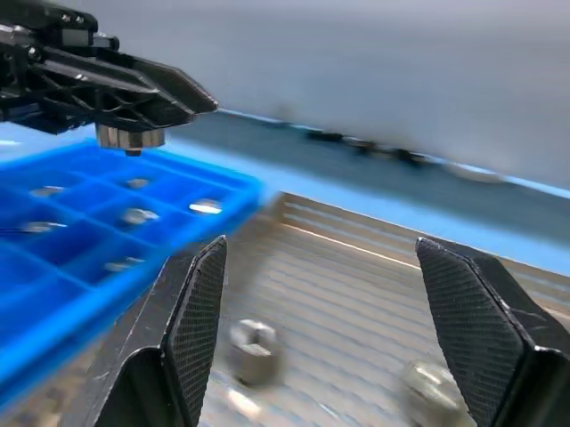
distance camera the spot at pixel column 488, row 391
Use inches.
Roughly 2.7 inches from the viewpoint.

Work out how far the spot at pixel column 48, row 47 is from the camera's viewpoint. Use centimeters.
The spot at pixel column 48, row 47 sits about 15.3 centimeters away.

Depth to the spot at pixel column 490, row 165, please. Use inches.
It's roughly 22.0 inches from the lens.

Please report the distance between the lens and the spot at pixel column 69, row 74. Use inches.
It's about 5.9 inches away.

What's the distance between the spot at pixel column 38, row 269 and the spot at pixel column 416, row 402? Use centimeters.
Estimated: 27.2 centimeters.

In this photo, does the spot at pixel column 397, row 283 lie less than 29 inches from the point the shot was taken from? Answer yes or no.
Yes

